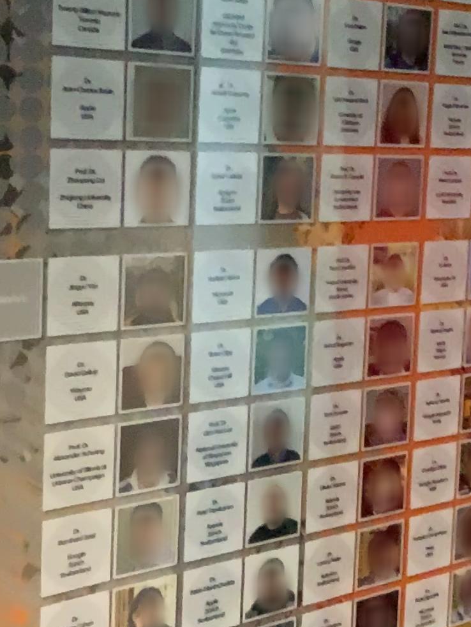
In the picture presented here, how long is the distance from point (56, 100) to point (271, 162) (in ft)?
0.79

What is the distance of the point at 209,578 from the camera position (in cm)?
106

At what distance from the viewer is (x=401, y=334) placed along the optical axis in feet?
3.78

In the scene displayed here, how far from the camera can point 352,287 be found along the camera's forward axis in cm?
110

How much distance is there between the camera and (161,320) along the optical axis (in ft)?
3.19

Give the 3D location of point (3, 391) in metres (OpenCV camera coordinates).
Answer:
(-0.20, 0.07, 0.89)

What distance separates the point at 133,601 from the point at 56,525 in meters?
0.12

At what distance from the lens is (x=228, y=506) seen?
3.46ft

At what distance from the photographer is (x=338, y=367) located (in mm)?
1109

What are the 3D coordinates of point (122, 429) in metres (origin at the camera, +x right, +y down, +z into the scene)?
(-0.11, 0.11, 0.97)

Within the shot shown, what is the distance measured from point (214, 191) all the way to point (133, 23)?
0.18 m

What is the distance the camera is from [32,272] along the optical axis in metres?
0.89

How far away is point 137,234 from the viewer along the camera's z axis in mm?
941

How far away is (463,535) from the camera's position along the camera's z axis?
49.9 inches

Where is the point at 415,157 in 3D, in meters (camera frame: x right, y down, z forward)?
(0.20, -0.17, 1.12)
